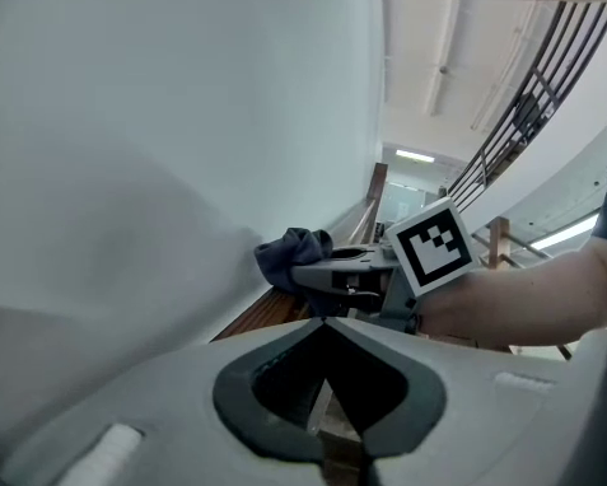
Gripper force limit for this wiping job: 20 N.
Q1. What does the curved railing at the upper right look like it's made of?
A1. Dark metal bars

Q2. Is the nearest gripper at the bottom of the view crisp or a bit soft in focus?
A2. A bit soft

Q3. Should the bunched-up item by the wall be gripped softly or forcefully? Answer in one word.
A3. Softly

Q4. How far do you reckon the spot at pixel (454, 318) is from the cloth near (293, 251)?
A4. 0.7 ft

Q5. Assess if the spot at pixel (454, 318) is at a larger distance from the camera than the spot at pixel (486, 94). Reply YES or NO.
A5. NO

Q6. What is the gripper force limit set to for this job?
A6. 20 N

